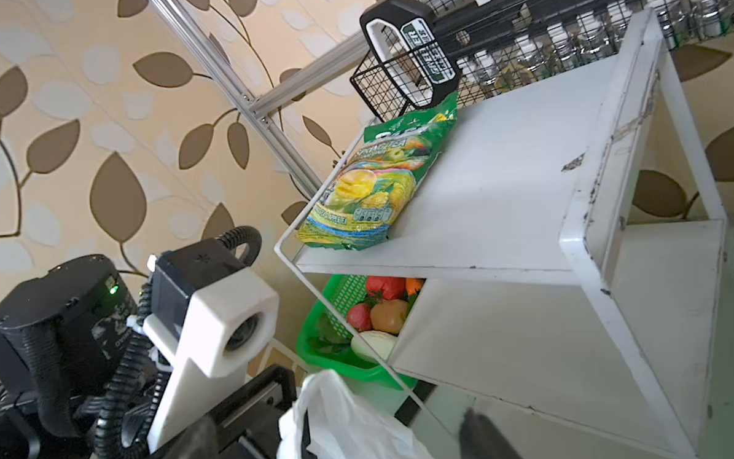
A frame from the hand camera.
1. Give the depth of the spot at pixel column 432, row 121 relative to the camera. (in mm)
Approx. 402 mm.
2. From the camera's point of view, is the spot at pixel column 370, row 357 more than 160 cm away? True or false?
False.
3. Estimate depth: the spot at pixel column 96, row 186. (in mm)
Approx. 715 mm.
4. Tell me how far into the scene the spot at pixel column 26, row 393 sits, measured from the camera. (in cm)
Approx. 21.8 cm.
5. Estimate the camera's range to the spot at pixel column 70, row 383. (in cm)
Approx. 20.7 cm.
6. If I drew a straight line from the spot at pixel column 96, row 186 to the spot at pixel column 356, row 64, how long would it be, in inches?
Approx. 20.1 in.
